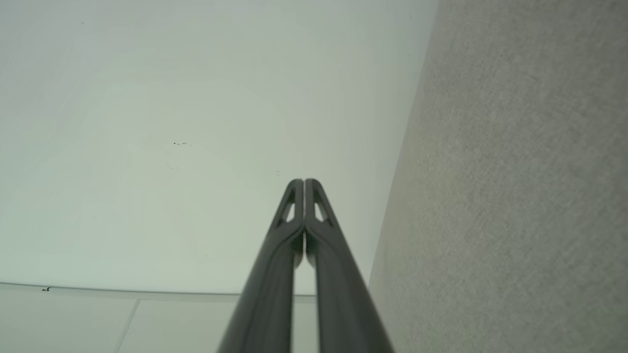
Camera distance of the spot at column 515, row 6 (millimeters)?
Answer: The spot at column 515, row 6 sits about 183 millimeters away.
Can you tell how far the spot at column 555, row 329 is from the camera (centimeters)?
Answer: I'd say 15.7 centimeters.
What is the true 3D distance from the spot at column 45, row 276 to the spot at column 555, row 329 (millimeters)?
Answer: About 1509 millimeters.
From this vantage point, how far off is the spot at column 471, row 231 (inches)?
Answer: That's 9.4 inches.
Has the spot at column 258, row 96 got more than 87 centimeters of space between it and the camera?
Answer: No
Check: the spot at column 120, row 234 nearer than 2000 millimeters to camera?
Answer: Yes
